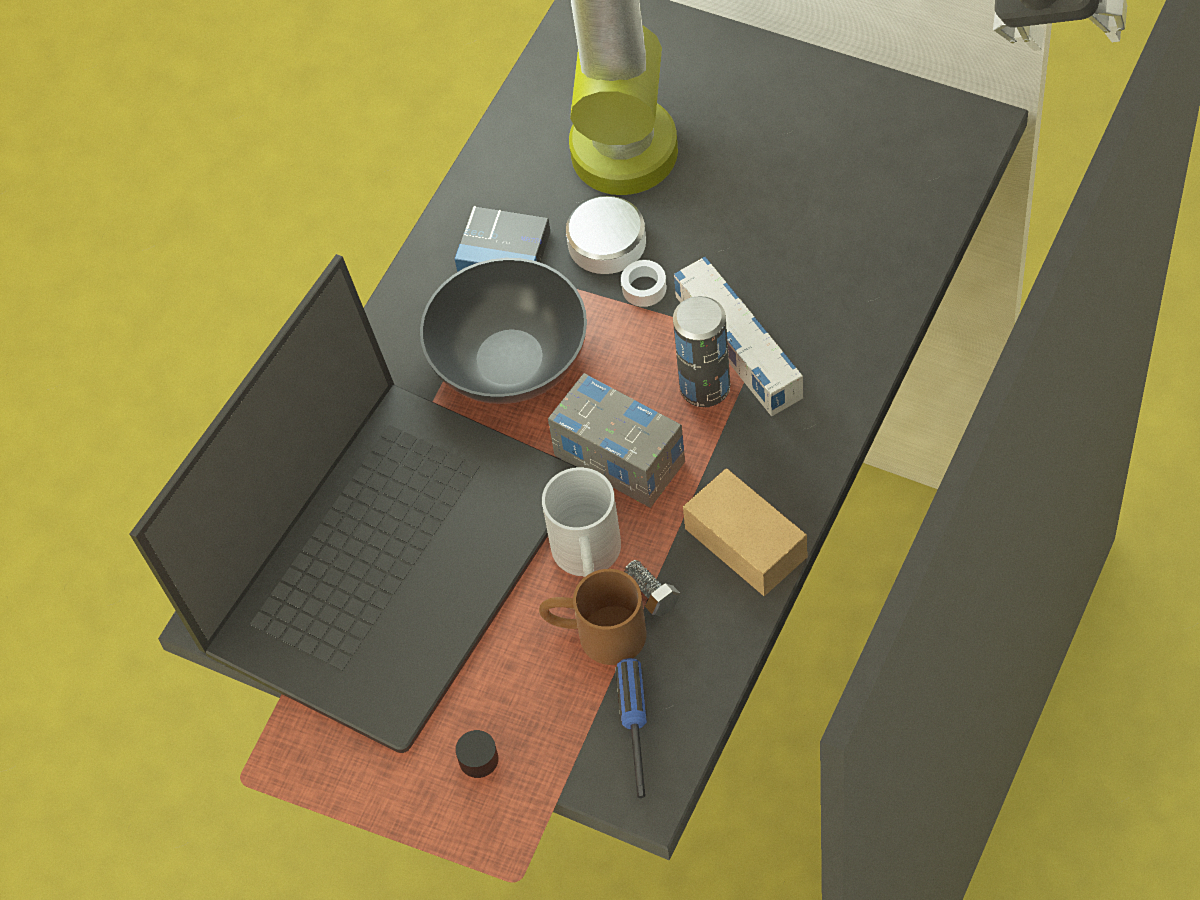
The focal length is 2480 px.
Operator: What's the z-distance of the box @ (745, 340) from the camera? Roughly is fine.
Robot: 2.6 meters.
